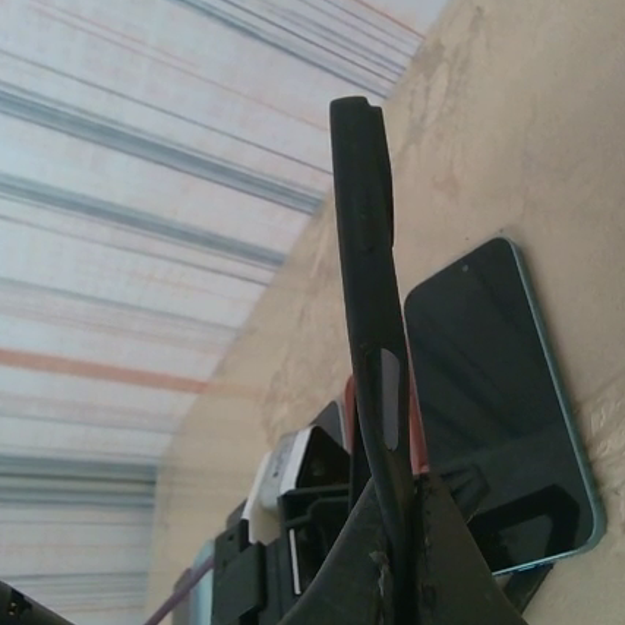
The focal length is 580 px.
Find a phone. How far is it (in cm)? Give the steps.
Pixel: (499, 401)
Endpoints: (446, 267), (542, 566)
Apparent size = √((542 − 446)² + (566 − 267)²) = 314 px
Physical size ≈ 15.3 cm
Distance from the camera = focal length × physical size ÷ apparent size = 580 × 15.3 ÷ 314 = 28.3 cm
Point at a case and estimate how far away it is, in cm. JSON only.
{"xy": [371, 253], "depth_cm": 10.2}
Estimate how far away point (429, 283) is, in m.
0.324
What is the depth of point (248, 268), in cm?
58.9
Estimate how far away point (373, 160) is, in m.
0.116
